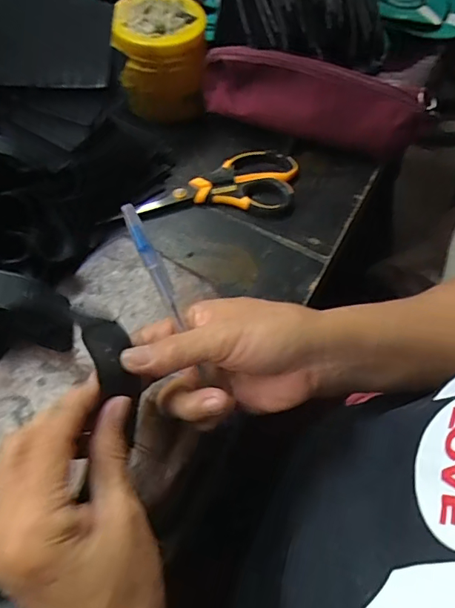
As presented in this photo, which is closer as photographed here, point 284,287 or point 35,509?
point 35,509

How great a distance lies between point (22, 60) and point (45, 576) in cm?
35.6

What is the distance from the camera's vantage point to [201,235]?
1.471ft

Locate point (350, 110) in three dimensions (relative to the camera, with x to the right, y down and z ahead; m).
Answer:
(0.119, -0.186, 0.463)

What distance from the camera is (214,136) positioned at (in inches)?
20.26

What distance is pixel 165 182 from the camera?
48.3cm

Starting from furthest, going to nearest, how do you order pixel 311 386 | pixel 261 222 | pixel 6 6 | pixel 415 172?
pixel 415 172, pixel 261 222, pixel 6 6, pixel 311 386

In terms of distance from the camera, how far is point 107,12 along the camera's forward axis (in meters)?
0.398

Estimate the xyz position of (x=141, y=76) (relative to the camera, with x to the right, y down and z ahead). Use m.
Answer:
(-0.085, -0.227, 0.474)

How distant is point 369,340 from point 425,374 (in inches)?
1.90

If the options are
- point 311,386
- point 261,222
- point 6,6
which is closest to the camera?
point 311,386

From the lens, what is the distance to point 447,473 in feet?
0.727

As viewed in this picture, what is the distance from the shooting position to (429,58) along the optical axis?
1.989ft

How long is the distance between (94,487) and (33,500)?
0.107 feet

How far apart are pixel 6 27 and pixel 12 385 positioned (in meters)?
0.267

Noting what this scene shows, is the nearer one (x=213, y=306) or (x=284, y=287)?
(x=213, y=306)

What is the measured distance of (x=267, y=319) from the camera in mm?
275

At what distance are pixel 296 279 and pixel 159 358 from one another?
0.639 feet

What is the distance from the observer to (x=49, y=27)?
37.0cm

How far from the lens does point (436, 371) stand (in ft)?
1.003

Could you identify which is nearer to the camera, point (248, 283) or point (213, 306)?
point (213, 306)

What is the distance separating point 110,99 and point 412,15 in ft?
1.466

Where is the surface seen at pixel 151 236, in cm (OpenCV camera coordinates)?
(-7.0, -6.2, 43.9)
